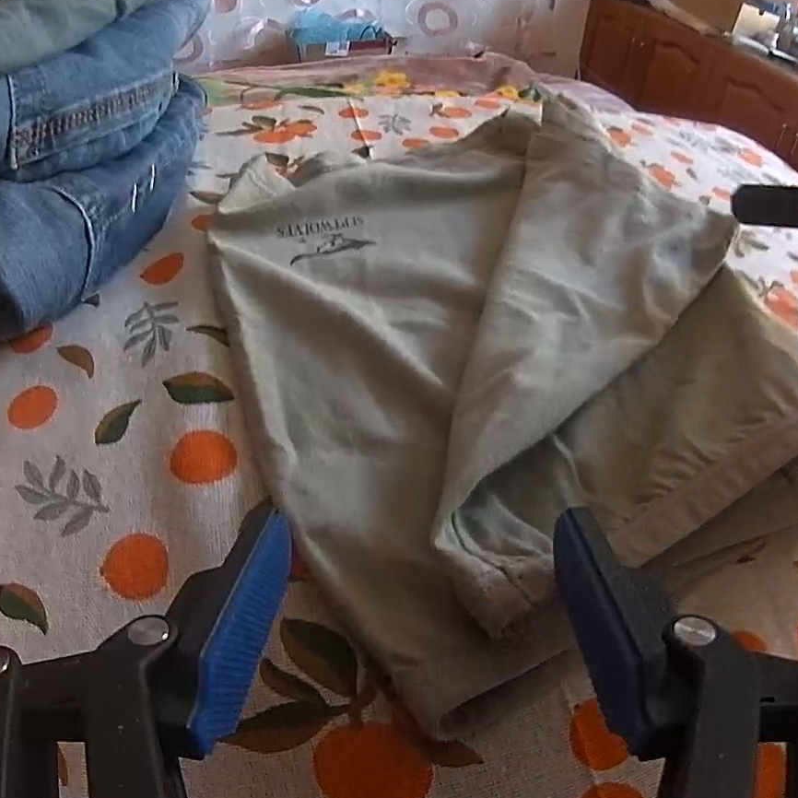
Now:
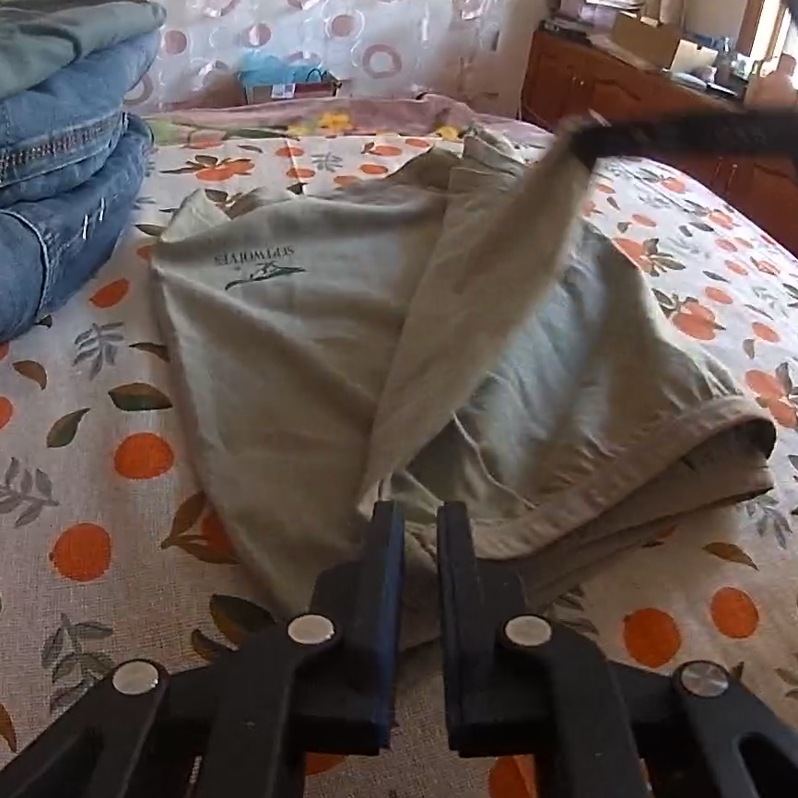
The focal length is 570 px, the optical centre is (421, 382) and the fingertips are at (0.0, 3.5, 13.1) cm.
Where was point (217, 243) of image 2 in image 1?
[279, 213]
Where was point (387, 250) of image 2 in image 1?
[462, 222]
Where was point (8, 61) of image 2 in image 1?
[43, 23]
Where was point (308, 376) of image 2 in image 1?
[383, 365]
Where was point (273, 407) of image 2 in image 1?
[346, 401]
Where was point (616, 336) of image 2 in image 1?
[713, 330]
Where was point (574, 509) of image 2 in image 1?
[675, 519]
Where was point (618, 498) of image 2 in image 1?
[721, 507]
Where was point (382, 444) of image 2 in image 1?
[464, 446]
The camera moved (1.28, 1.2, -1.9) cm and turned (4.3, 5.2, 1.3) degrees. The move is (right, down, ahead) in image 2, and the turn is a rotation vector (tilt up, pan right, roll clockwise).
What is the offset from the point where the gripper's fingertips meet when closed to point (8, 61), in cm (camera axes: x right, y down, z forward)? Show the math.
Same point in image 1: (43, 23)
Lens distortion: too large to triangulate
Estimated depth ~ 15.6 cm
Right of the camera ~ -16.7 cm
Down from the camera ~ -13.0 cm
Offset = (right, down, depth) - fingertips = (-16.7, -13.0, 15.6) - (0.0, 3.5, 13.1) = (-16.7, -16.5, 2.5) cm
Would the fingertips close on that exact spot? no
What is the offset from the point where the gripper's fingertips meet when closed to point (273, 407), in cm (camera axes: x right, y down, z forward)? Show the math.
Same point in image 1: (346, 401)
Lens distortion: small
With the camera's turn undone = (346, 401) rotated by (-4.3, -5.2, -1.3) degrees = (293, 447)
Disparity in y = 447 - 407 = 40 px
Pixels from centre = 447 - 382 = 65 px
Depth = (focal length * move down - pixels from centre * move ahead) / disparity = (570 * 1.2 - 65 * (-1.9)) / 40 = (684 - (-123.5)) / 40 = 807.5 / 40 = 20.2 cm
Right of the camera ~ -5.4 cm
Down from the camera ~ 0.9 cm
Offset = (right, down, depth) - fingertips = (-5.4, 0.9, 20.2) - (0.0, 3.5, 13.1) = (-5.4, -2.6, 7.1) cm
Would the fingertips close on that exact spot? no
